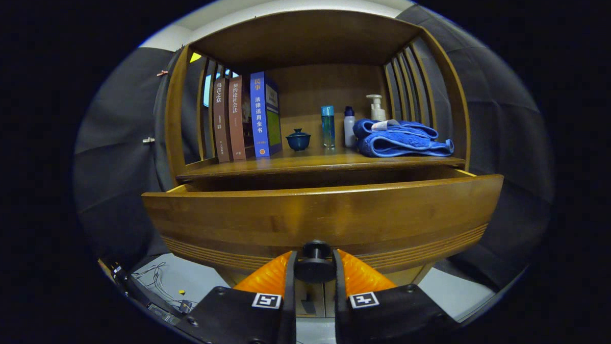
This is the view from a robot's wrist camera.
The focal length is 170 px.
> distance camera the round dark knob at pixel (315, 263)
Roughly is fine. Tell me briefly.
11 centimetres or so.
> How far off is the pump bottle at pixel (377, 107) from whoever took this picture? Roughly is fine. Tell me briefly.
Estimated at 42 centimetres.
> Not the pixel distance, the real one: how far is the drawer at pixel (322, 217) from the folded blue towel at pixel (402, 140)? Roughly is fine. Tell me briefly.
Just about 21 centimetres.
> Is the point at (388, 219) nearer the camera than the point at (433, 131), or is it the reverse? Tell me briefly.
Should be the point at (388, 219).
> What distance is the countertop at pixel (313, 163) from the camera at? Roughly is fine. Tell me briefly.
I'd estimate 24 centimetres.
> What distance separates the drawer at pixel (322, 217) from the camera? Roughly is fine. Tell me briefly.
Somewhere near 14 centimetres.
